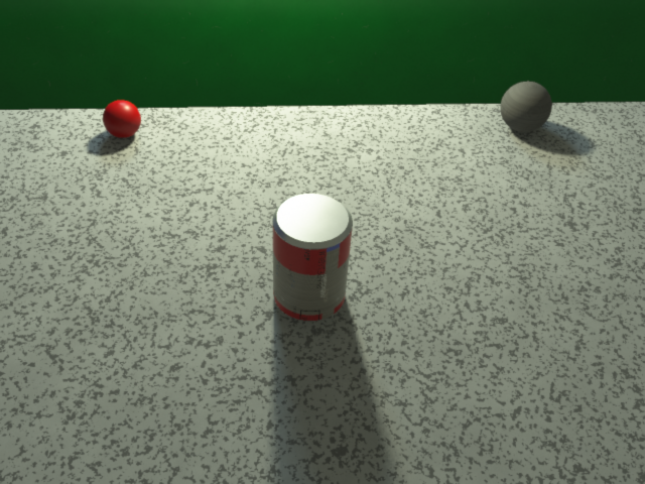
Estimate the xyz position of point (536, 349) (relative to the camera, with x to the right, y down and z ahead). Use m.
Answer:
(0.210, 0.105, 0.665)

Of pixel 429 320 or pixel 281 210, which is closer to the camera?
pixel 281 210

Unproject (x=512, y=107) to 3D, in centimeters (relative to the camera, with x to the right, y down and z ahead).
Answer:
(24.9, -17.7, 89.1)

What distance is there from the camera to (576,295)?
28.26 inches

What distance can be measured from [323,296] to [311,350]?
0.05m

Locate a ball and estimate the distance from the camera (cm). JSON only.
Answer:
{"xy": [121, 119], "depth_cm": 84.6}

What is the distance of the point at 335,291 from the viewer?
655 mm

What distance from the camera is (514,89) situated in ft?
2.94

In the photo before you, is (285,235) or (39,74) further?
(39,74)

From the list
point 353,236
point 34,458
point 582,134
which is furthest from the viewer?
point 582,134

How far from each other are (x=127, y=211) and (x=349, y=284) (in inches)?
10.74

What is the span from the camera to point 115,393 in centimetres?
60.8

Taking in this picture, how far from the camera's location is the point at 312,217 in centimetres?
62.4

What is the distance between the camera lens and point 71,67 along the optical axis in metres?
1.07

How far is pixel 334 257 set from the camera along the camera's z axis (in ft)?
2.02

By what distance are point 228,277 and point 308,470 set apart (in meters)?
0.23

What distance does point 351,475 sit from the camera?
1.848 feet

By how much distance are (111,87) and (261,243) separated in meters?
0.51

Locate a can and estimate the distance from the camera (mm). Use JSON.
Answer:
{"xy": [310, 256], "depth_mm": 608}
